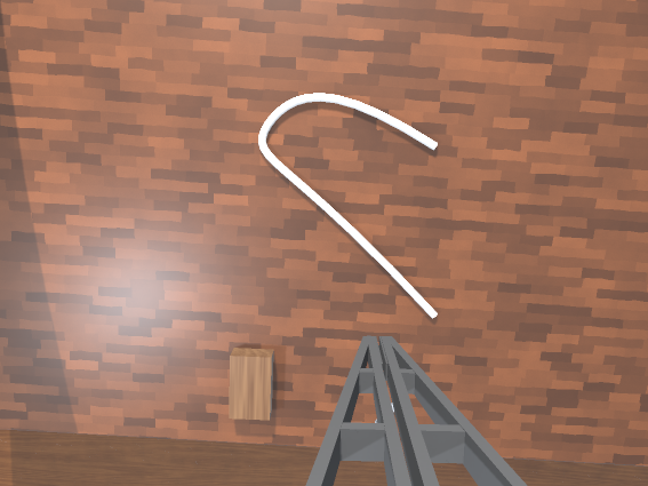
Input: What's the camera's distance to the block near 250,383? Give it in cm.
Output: It's roughly 43 cm from the lens.
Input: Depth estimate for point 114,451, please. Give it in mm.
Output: About 1400 mm.
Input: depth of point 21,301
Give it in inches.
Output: 17 in or so.
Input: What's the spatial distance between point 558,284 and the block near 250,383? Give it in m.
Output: I get 0.30 m.
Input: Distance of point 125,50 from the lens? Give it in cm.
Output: The depth is 40 cm.
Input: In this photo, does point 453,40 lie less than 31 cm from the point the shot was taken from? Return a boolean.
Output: false
